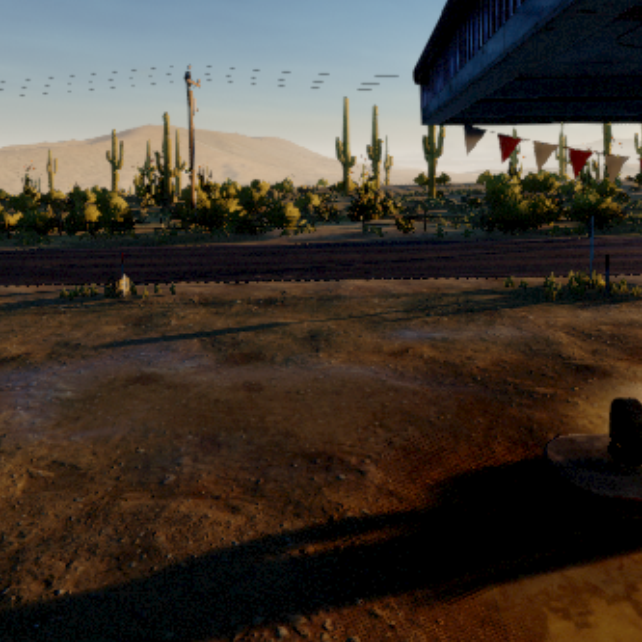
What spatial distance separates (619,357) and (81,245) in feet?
79.4

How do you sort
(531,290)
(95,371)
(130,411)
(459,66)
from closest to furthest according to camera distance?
(459,66) → (130,411) → (95,371) → (531,290)

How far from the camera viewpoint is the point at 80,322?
558 inches

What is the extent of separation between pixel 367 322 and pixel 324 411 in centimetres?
454

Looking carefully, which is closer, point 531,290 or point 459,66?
point 459,66

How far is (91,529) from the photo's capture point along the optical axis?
255 inches

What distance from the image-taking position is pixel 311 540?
615 cm

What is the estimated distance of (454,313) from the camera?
1373 cm

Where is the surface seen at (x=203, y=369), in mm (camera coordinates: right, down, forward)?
(-1982, 734, 10930)

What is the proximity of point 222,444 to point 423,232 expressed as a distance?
71.7ft

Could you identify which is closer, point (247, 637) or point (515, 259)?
point (247, 637)

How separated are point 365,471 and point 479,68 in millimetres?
4814

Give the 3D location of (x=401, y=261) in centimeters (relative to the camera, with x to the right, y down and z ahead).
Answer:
(270, -205, 2028)

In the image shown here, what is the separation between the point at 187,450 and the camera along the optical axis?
8012 mm

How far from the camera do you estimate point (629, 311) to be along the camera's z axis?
13.4 m

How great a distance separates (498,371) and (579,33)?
813 cm

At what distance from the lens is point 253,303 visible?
50.0ft

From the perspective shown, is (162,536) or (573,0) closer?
(573,0)

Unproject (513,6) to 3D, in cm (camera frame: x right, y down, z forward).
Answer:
(104, -169, 303)

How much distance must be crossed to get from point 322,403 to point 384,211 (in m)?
27.6

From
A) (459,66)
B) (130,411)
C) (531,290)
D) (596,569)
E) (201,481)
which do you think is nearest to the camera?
(459,66)

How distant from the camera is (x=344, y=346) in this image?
11.8 metres

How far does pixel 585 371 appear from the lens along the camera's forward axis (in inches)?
395
